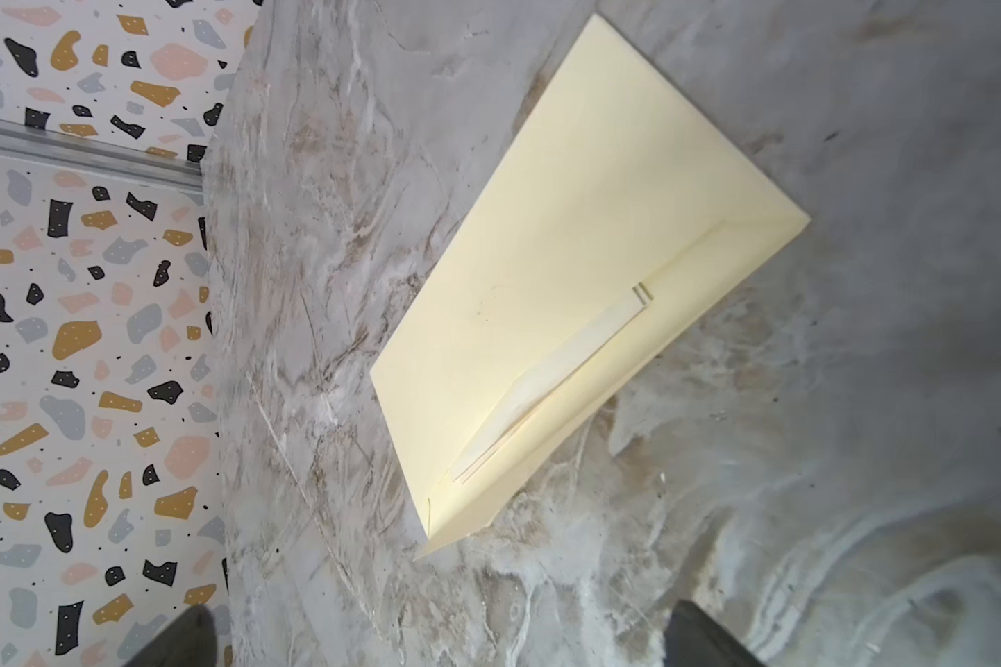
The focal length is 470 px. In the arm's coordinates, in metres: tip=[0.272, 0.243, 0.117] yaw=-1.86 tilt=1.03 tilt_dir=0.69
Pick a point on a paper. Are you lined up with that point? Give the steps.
Paper: pixel (625, 198)
Going straight down, the gripper lands at: (683, 530)
Error right in the image ≈ -0.017 m
Error up in the image ≈ 0.108 m
Image right, in the arm's axes = (cos(yaw), sin(yaw)) = (cos(-1.86), sin(-1.86)) = (-0.285, -0.958)
Image up, in the arm's axes = (-sin(yaw), cos(yaw)) = (0.958, -0.285)
Move = error right × image right + error up × image up = -0.017 × (-0.285, -0.958) + 0.108 × (0.958, -0.285) = (0.108, -0.014) m
New position = tip + move = (0.272, 0.243) + (0.108, -0.014) = (0.380, 0.229) m
Distance to move = √(0.108² + (-0.014)²) = 0.109 m
Lined up (within 0.02 m)? 0.109 ≥ 0.02, so no
